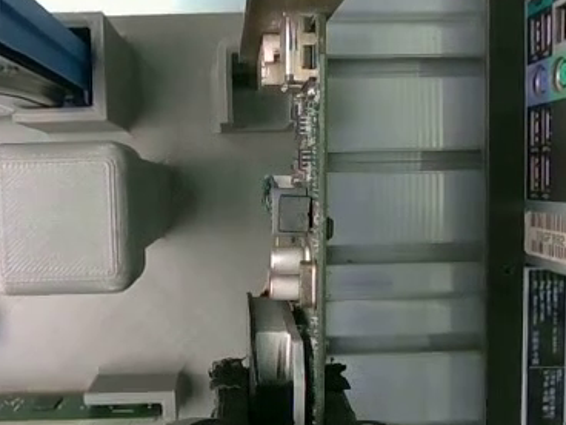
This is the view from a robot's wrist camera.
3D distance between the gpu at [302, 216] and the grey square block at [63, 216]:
57 mm
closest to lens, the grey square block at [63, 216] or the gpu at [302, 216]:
the grey square block
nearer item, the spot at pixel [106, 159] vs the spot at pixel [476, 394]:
the spot at pixel [106, 159]
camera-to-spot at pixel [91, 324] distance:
251 mm
